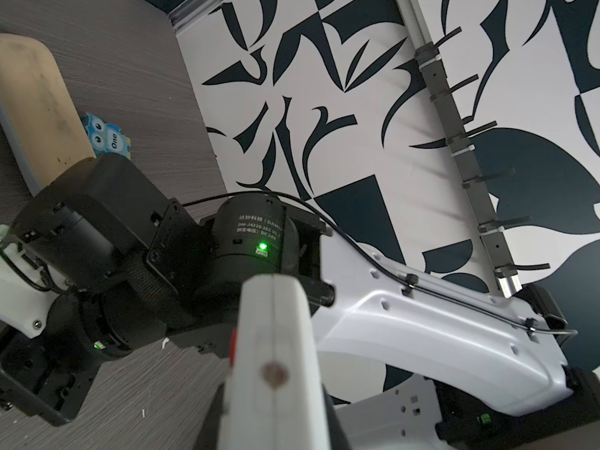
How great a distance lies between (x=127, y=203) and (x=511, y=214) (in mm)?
650

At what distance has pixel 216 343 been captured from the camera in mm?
189

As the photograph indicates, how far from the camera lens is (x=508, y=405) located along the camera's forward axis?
0.249m

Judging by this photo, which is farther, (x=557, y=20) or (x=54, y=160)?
(x=557, y=20)

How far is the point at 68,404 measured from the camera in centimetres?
22.7

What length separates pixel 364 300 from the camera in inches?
7.84

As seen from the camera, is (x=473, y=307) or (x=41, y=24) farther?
(x=41, y=24)

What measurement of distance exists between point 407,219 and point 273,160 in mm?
300

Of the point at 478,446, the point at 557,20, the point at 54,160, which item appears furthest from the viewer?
the point at 557,20

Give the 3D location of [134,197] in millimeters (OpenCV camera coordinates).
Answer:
(-92, -15, 180)

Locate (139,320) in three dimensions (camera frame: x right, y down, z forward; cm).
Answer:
(-10.3, 5.7, 21.2)

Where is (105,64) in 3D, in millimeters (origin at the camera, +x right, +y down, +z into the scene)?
(-303, -234, 492)

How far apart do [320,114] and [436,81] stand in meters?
0.218

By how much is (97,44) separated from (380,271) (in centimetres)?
53.5

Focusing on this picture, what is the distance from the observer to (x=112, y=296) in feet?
0.692

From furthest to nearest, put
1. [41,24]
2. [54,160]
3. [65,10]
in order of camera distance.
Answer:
[65,10]
[41,24]
[54,160]

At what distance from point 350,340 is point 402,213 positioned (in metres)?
0.513

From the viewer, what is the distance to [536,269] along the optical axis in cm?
58.1

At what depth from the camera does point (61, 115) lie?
1.136ft

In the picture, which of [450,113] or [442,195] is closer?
[450,113]

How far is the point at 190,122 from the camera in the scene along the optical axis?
2.187 ft

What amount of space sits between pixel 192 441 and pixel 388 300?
0.386 m

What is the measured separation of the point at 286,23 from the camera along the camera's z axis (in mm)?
698
